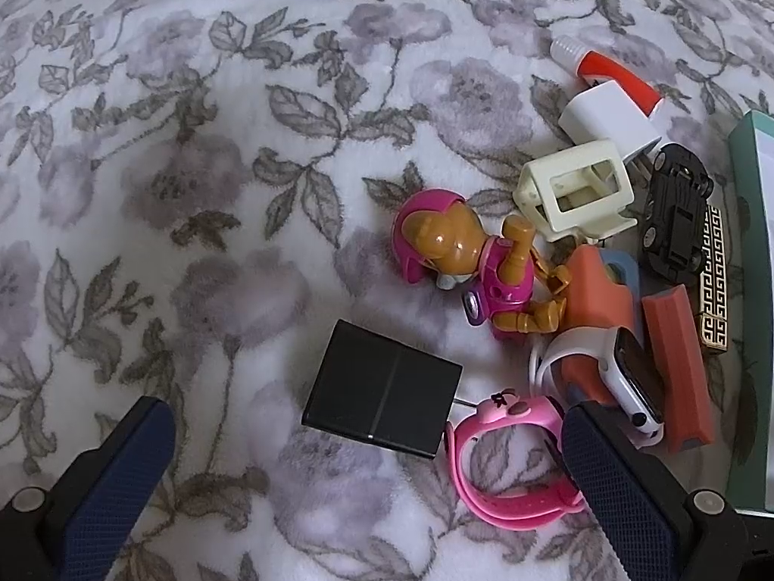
Which way should the pink watch slide to get closer to the centre of the photo, right or left?
[A] right
[B] left
[B] left

Picture this frame reflected across its horizontal center line. On which side of the pink watch, right or left, does the black square land?
[A] left
[B] right
[A] left

